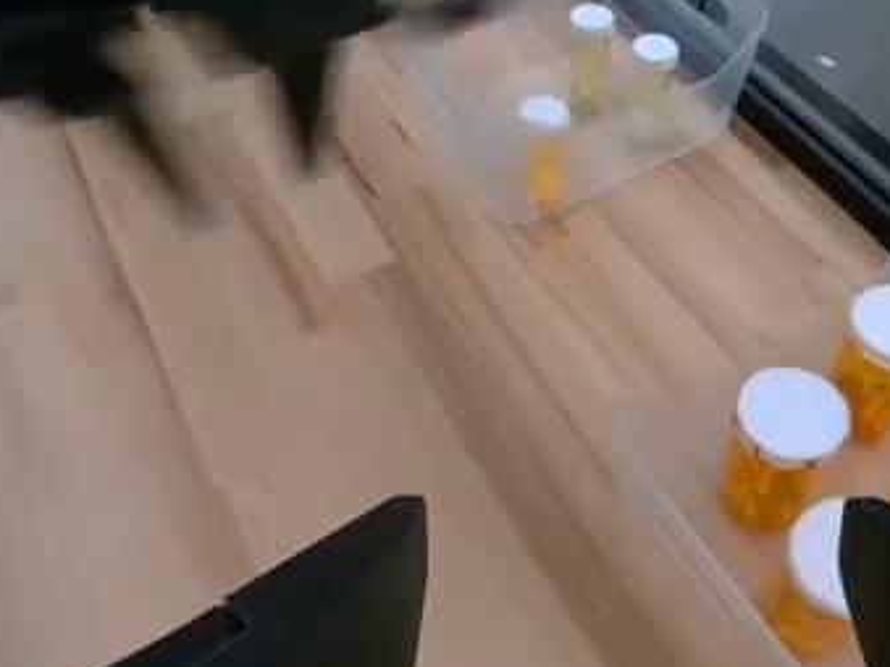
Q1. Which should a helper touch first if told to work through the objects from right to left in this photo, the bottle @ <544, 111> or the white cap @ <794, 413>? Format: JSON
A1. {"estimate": "the white cap"}

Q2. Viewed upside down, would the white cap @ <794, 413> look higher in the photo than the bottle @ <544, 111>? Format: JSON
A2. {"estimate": "yes"}

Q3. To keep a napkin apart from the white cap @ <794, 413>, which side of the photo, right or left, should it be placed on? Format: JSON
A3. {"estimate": "left"}

